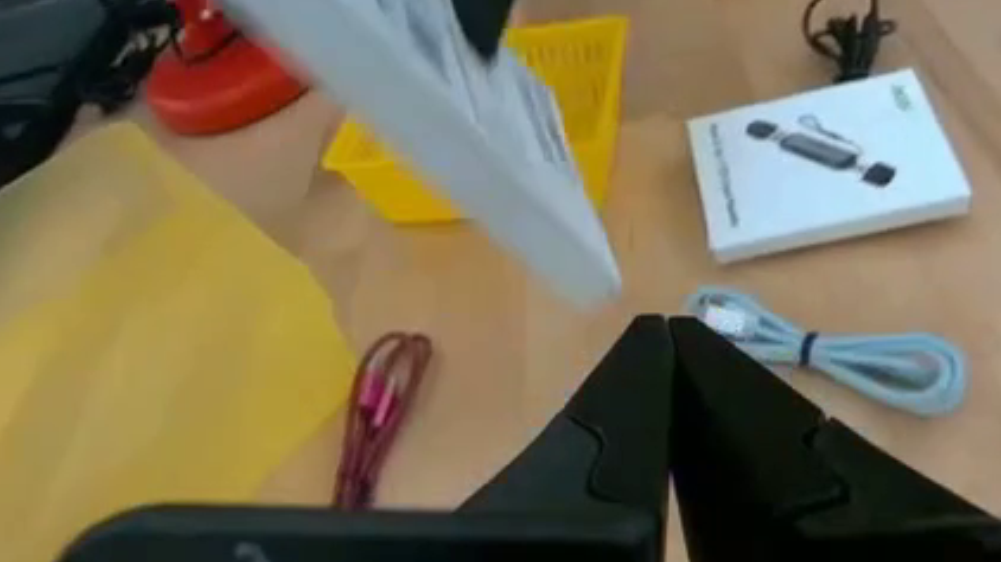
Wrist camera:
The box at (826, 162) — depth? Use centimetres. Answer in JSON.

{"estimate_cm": 37}

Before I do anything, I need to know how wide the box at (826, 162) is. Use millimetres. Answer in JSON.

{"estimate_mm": 116}

